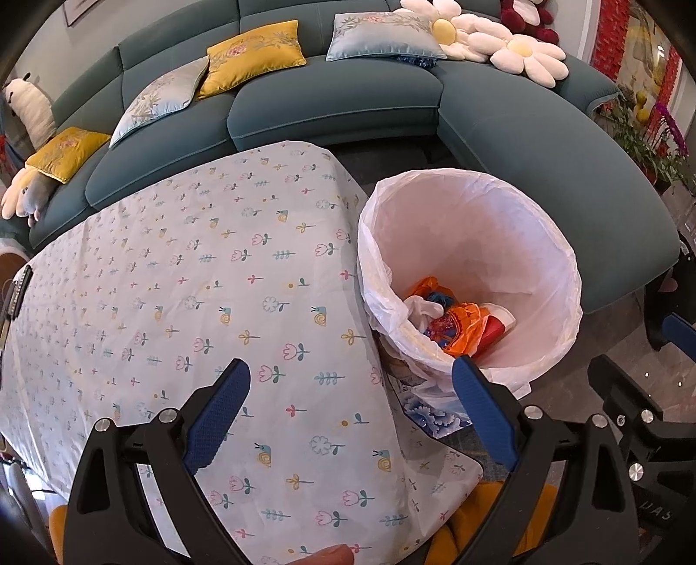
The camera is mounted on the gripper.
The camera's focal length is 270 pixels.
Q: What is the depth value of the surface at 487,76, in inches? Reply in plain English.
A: The depth of the surface at 487,76 is 25.8 inches.
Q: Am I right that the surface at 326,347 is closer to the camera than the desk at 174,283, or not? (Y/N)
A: Y
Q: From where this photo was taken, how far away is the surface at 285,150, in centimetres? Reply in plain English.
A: From the lens, the surface at 285,150 is about 38.1 centimetres away.
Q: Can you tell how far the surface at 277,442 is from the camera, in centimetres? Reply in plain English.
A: The depth of the surface at 277,442 is 18.5 centimetres.
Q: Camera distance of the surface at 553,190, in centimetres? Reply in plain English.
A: From where the picture was taken, the surface at 553,190 is about 39.5 centimetres away.
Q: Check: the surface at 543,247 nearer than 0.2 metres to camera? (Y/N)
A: N
